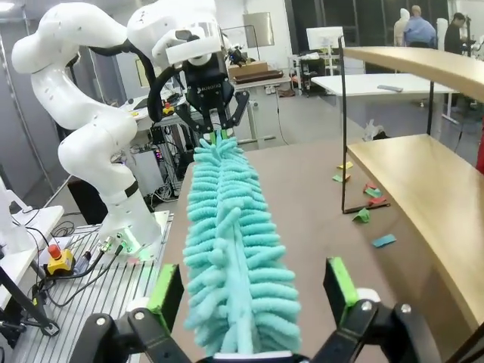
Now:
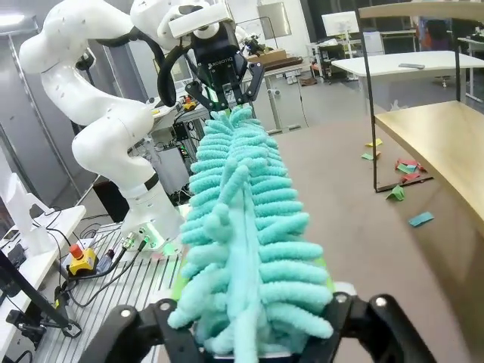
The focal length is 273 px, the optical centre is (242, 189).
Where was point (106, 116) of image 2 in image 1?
[92, 123]
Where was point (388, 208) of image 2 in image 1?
[353, 229]
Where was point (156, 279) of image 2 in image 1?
[132, 283]
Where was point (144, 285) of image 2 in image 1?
[121, 288]
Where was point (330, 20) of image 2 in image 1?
[314, 34]
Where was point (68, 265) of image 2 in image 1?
[46, 265]
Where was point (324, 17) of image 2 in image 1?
[308, 30]
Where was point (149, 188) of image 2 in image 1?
[129, 195]
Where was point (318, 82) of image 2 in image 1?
[296, 94]
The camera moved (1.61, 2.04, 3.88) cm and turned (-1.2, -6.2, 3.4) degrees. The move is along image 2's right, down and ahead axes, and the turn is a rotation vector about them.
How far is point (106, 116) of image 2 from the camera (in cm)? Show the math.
Same point in image 1: (92, 123)
Lens distortion: too large to triangulate
Depth by eye ≈ 61.3 cm
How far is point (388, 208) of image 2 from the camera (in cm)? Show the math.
Same point in image 1: (353, 229)
Lens distortion: too large to triangulate
Depth by eye ≈ 45.0 cm
